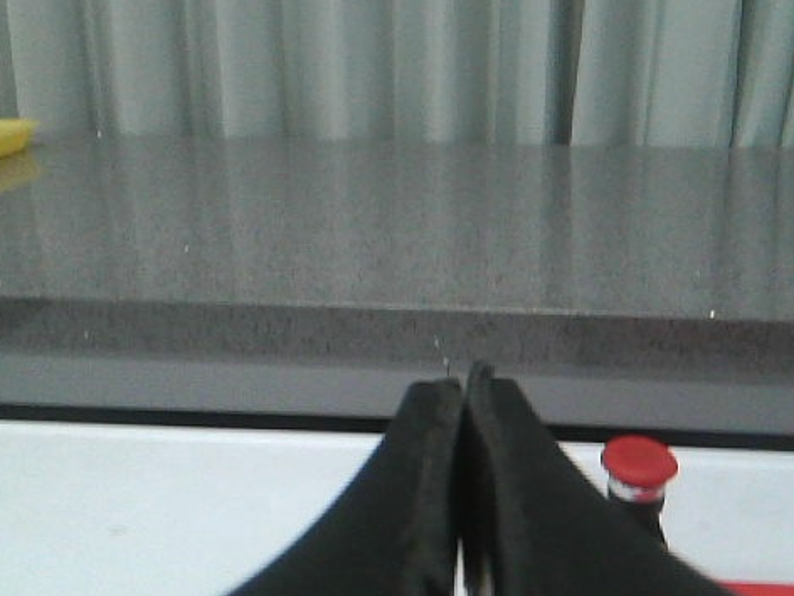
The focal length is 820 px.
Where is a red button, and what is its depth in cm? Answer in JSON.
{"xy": [640, 462], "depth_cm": 41.8}
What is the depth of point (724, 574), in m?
0.45
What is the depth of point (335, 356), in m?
0.58
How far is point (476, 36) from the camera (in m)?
1.13
